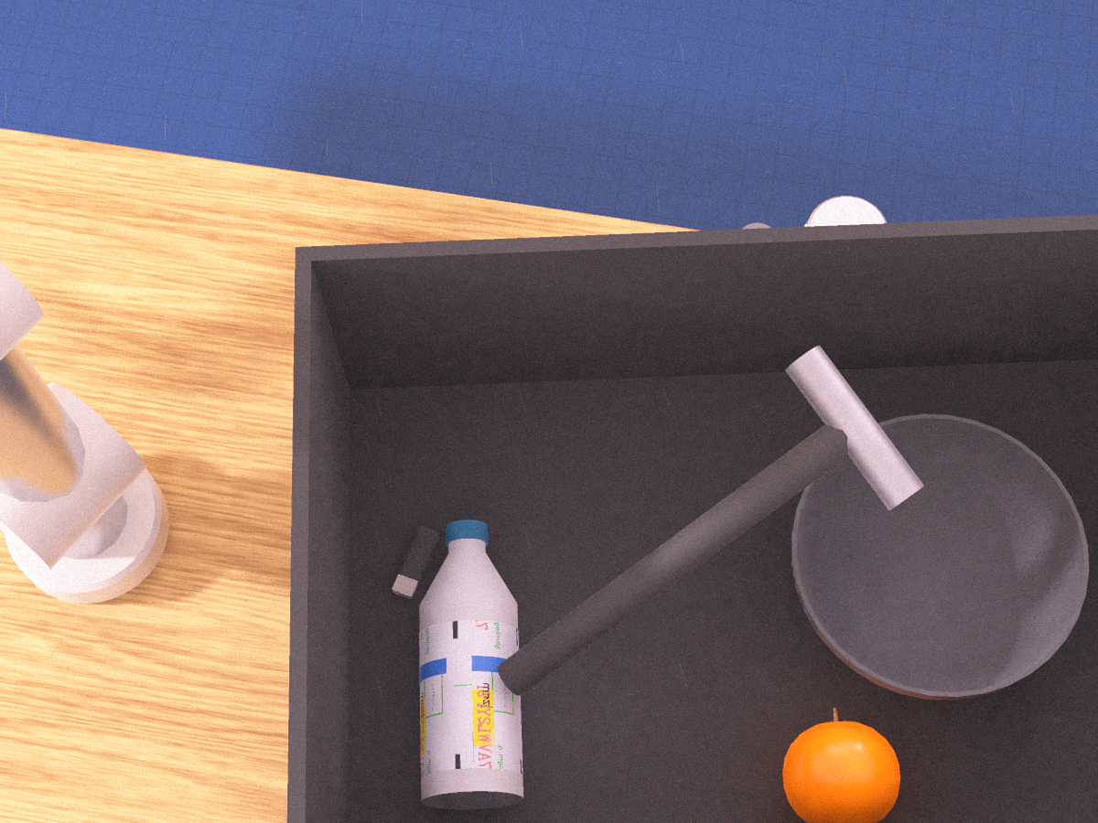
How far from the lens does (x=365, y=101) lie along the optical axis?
2.206 meters

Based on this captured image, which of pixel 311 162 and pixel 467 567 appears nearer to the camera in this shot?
pixel 467 567

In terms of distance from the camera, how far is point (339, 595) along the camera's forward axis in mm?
1298

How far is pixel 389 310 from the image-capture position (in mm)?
1287

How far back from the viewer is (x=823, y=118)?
2.188 m

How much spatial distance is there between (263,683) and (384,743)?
9.7 centimetres

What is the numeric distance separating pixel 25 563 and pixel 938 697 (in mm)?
636

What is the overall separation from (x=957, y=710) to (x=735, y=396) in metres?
0.279

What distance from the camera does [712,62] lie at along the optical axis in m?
2.218

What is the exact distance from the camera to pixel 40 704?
133.3 cm

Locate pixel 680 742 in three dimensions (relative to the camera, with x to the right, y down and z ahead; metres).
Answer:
(0.091, 0.229, 1.313)

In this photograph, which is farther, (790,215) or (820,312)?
(790,215)

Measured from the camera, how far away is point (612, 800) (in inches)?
51.13

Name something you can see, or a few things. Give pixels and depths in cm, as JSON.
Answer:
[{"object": "bowl", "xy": [942, 562], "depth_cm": 135.3}, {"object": "bottle", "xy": [468, 680], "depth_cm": 126.2}]

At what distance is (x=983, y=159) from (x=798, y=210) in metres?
0.223

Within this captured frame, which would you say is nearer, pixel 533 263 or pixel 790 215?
pixel 533 263

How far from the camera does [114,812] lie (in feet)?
4.278

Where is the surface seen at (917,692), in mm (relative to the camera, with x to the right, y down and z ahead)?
(240, 183, 1233)
